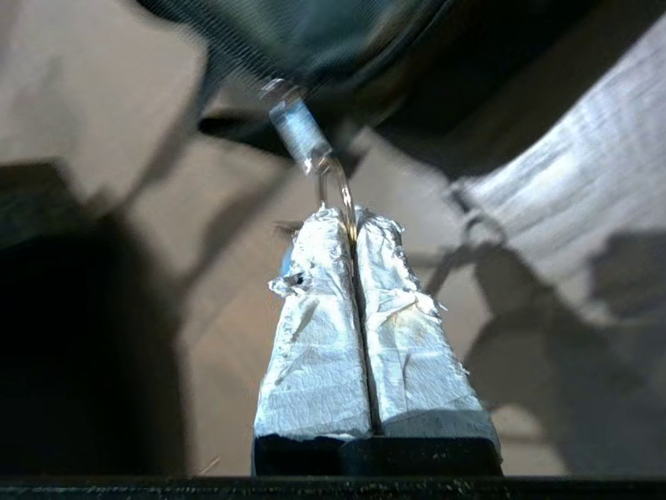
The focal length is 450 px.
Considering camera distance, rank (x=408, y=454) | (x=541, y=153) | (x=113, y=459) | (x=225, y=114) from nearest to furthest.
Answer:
(x=408, y=454) < (x=225, y=114) < (x=541, y=153) < (x=113, y=459)

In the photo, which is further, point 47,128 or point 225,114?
point 47,128

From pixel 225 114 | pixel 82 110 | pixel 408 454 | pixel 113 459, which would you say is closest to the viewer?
pixel 408 454

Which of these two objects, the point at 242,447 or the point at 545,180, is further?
the point at 242,447

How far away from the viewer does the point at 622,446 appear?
25.4cm

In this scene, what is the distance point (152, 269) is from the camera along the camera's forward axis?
41.7 centimetres

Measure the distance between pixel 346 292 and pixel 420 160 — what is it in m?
0.215

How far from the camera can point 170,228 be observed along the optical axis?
0.400 metres

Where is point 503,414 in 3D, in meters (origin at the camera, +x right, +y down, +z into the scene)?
(0.106, 0.103, 0.283)

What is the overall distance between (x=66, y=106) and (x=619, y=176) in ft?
1.616

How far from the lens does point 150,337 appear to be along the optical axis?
0.431 metres

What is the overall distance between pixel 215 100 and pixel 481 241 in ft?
0.572

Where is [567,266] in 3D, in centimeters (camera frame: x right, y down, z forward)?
(13.2, 0.9, 25.8)

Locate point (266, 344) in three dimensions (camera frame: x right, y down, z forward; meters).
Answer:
(-0.055, 0.077, 0.363)

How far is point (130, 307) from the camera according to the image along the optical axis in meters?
0.439

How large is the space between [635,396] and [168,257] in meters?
0.360

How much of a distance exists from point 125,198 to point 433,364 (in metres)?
0.415

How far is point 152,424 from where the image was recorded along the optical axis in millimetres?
443

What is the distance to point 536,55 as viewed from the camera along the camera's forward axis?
0.253 meters

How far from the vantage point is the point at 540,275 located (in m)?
0.265

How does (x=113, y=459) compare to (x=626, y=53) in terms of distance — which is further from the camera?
(x=113, y=459)

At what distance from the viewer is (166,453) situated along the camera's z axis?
1.440 ft

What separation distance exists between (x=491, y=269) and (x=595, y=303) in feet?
0.187
